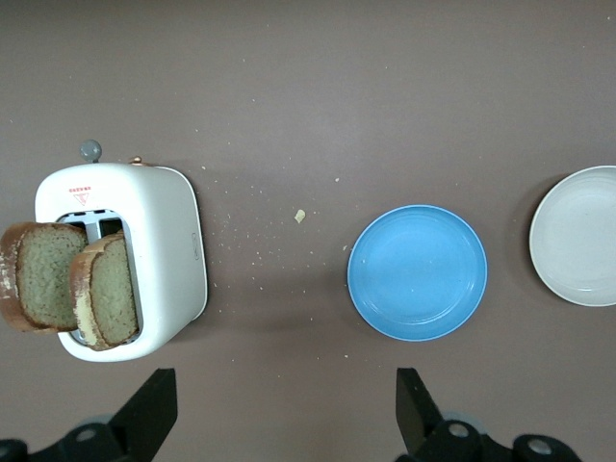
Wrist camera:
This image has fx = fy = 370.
A curtain drawn across the picture starting from the left side would cover which first, the bread at (37, 250) or the toaster at (141, 199)?
Answer: the bread
Before grasping, the arm should get the blue plate at (418, 265) into the image centre. Should the camera yaw left or right?
Answer: right
Turning the camera which way, left or right, would succeed in moving the bread at (37, 250) toward the centre of the frame?
Answer: left
If you stood behind the camera looking the way it points, which hand would be on the side of the toaster at (141, 199): left or right?
Answer: left
